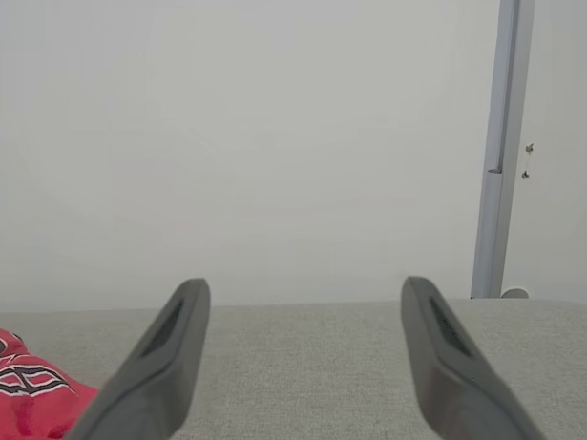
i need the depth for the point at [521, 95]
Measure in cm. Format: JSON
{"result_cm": 61.1}
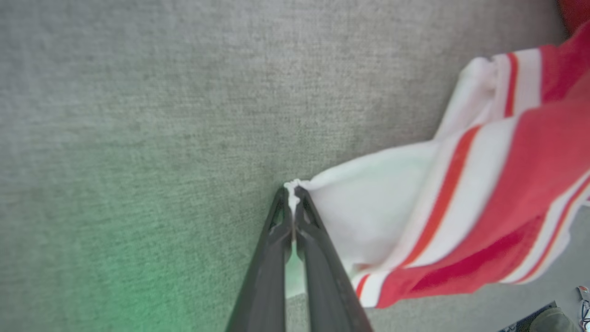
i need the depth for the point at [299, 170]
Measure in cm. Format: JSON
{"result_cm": 8.4}
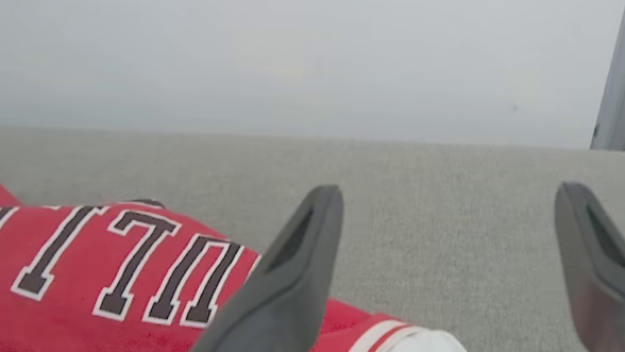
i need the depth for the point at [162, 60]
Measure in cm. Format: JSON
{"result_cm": 62.7}
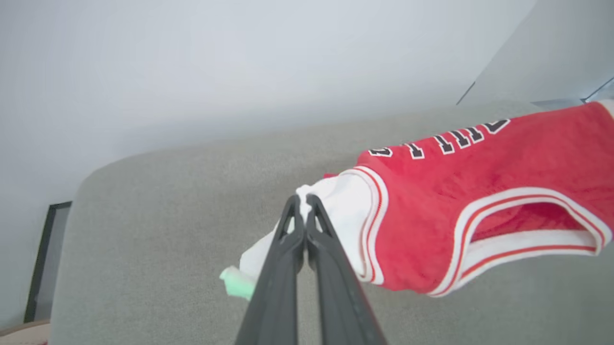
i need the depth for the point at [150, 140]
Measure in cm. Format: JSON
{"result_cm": 58.7}
